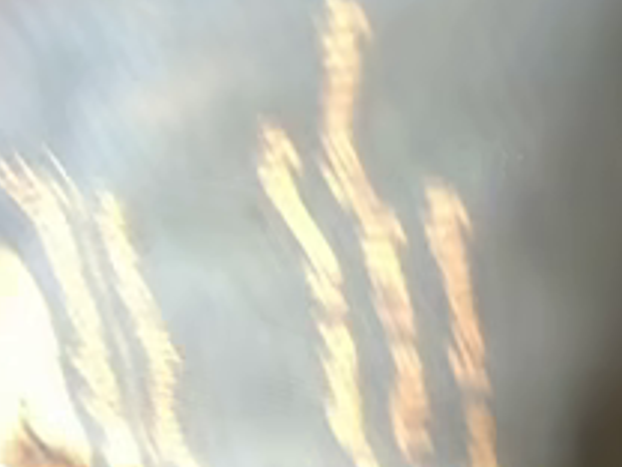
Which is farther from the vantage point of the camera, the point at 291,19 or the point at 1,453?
the point at 1,453

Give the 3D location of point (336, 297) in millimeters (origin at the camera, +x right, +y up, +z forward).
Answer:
(3, -8, 115)

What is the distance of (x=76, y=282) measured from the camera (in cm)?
13.8

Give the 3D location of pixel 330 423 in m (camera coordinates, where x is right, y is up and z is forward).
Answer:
(0.003, -0.023, 0.121)

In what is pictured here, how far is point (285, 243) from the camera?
11.7cm

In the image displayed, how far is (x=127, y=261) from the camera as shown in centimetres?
13.2

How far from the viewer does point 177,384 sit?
0.437 ft

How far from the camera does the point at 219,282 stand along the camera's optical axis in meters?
0.125

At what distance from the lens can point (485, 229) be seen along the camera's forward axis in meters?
0.102

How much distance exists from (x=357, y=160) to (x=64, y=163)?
43 millimetres

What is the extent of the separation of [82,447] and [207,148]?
53 millimetres

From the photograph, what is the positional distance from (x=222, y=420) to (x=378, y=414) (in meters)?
0.024

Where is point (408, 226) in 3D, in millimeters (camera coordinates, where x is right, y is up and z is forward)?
(11, 1, 107)

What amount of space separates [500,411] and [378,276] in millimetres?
21

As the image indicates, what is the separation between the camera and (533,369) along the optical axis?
10.2 cm

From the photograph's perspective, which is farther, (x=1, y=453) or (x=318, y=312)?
(x=1, y=453)

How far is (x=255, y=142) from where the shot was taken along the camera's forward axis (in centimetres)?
11.6

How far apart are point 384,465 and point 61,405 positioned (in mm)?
52

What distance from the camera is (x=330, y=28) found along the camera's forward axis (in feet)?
0.350

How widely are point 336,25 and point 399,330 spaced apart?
3.4 centimetres
